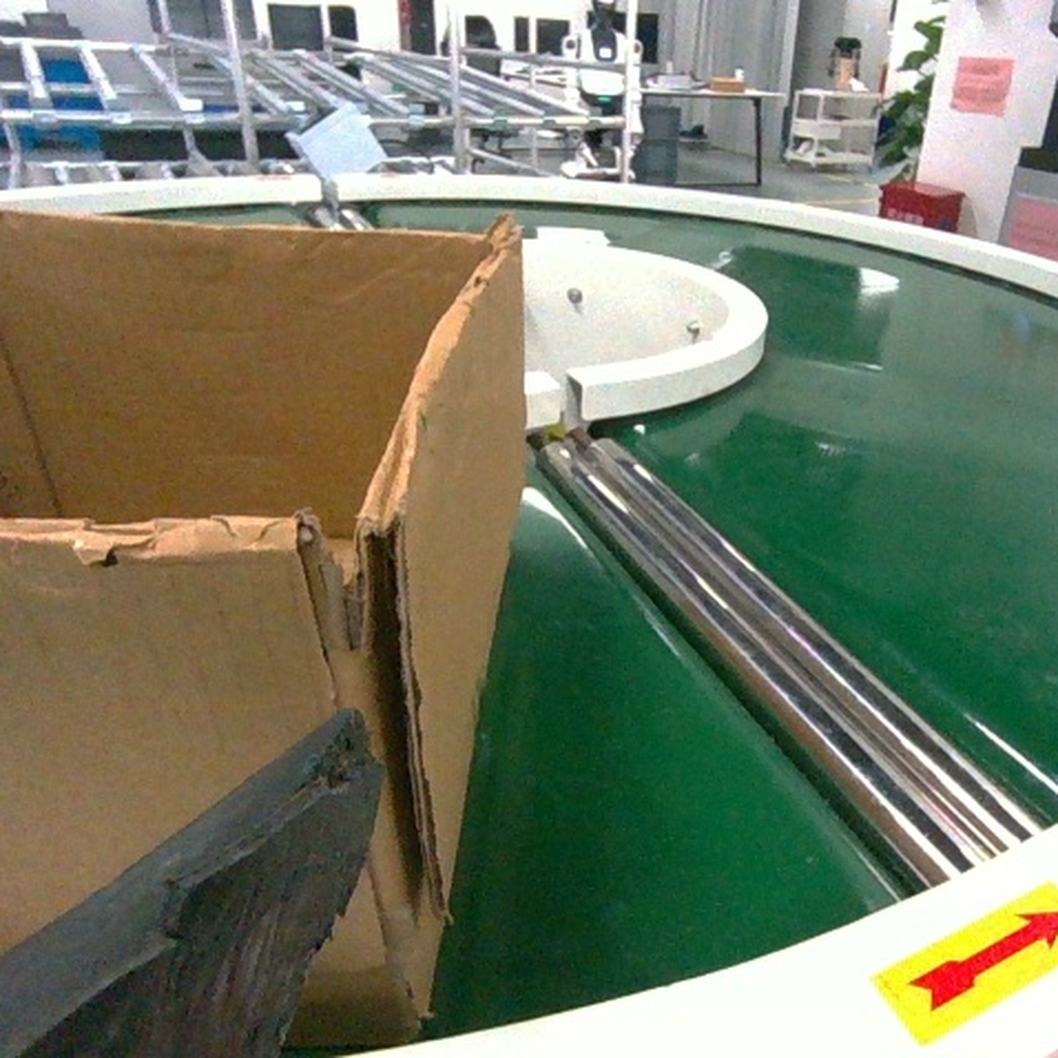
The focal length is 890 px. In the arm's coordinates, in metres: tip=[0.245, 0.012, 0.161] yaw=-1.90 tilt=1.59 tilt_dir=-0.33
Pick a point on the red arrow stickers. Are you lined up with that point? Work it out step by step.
Red arrow stickers: pixel (994, 950)
Where the gripper would land, going straight down: below the picture
Gap right in the picture ≈ 0.105 m
Gap up in the picture ≈ 0.108 m
Picture right, in the arm's axes = (cos(yaw), sin(yaw)) = (cos(-1.90), sin(-1.90)) = (-0.323, -0.946)
Picture up, in the arm's axes = (-sin(yaw), cos(yaw)) = (0.946, -0.323)
Move = gap right · picture right + gap up · picture up = 0.105 · (-0.323, -0.946) + 0.108 · (0.946, -0.323) = (0.068, -0.134) m
Goal = tip + move = (0.245, 0.012) + (0.068, -0.134) = (0.313, -0.122) m
Length of the move = √(0.068² + (-0.134)²) = 0.150 m
Lined up (within 0.02 m)? 0.150 ≥ 0.02, so no
